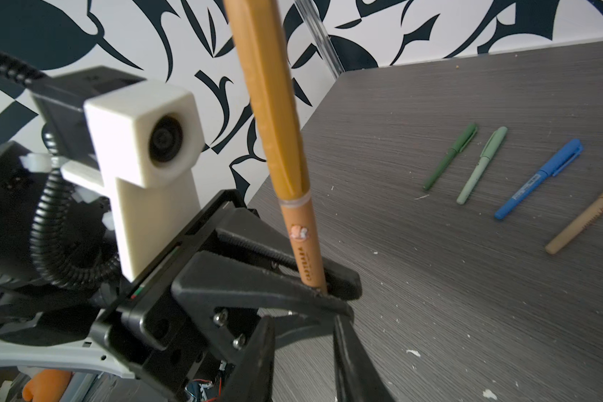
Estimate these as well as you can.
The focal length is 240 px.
Which thirds line would the pale green pen @ 494,141 have to cross the centre of the frame to reach: left or right?
=> Left
Which way should the camera pan to bring the pale green pen @ 494,141 to the middle of the frame: left or right?
=> Right
